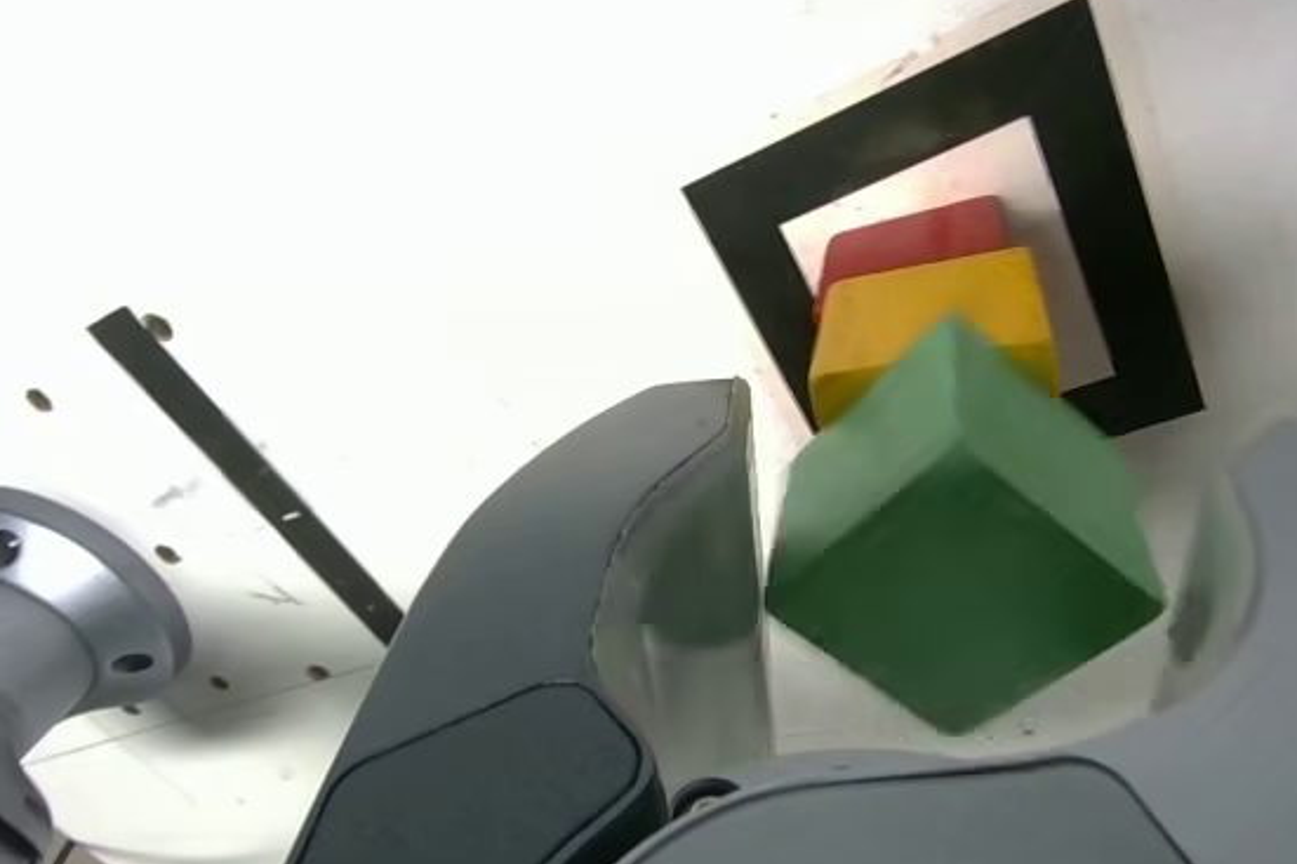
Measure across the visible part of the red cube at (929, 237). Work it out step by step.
Real size ≈ 4.3 cm
Endpoints: (821, 273), (1004, 213)
Size in the image = √((1004 - 821)² + (273 - 213)²) = 193 px
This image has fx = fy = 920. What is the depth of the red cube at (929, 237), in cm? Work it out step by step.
Depth = focal length × real size / size in the image = 920 × 4.3 / 193 = 20.5 cm
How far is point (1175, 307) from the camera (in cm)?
22.0
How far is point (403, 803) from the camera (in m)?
0.067
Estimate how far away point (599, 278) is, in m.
0.240
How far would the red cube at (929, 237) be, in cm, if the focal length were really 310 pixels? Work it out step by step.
Depth = focal length × real size / size in the image = 310 × 4.3 / 193 = 6.9 cm
